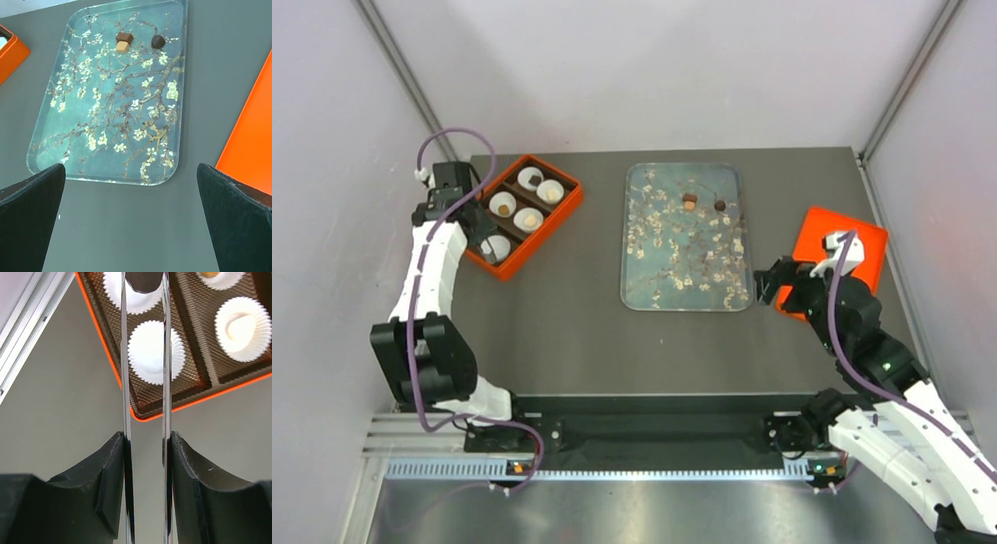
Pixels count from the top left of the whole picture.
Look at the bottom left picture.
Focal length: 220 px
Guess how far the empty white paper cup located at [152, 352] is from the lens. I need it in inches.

About 10.6 inches

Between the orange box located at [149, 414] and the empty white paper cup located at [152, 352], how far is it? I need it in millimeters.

About 76 millimeters

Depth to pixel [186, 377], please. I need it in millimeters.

About 293 millimeters

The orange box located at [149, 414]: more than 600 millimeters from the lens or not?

No

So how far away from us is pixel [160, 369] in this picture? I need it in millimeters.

About 274 millimeters

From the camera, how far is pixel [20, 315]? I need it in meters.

About 0.309 meters

